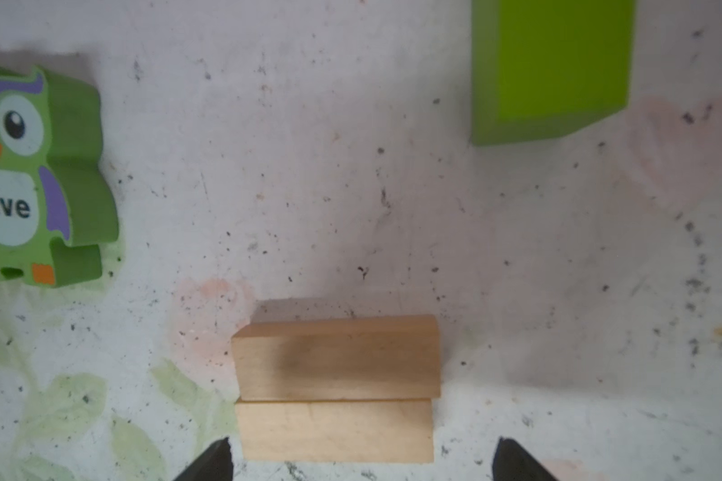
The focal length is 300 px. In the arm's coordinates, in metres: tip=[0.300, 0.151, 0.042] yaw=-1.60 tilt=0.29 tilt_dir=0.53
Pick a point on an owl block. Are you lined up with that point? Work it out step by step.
Owl block: at (24, 191)
Spot straight below the gripper: (367, 421)
Error right in the picture: about -0.119 m
Error up in the picture: about 0.077 m
Picture right, in the arm's axes = (cos(yaw), sin(yaw)) = (cos(-1.60), sin(-1.60)) = (-0.029, -1.000)
Picture up, in the arm's axes = (-sin(yaw), cos(yaw)) = (1.000, -0.029)
Move = error right * picture right + error up * picture up = -0.119 * (-0.029, -1.000) + 0.077 * (1.000, -0.029) = (0.080, 0.117) m
Target = tip + move = (0.300, 0.151) + (0.080, 0.117) = (0.380, 0.268) m
Distance to move = sqrt(0.080^2 + 0.117^2) = 0.142 m
Lined up (within 0.02 m)? 0.142 >= 0.02, so no
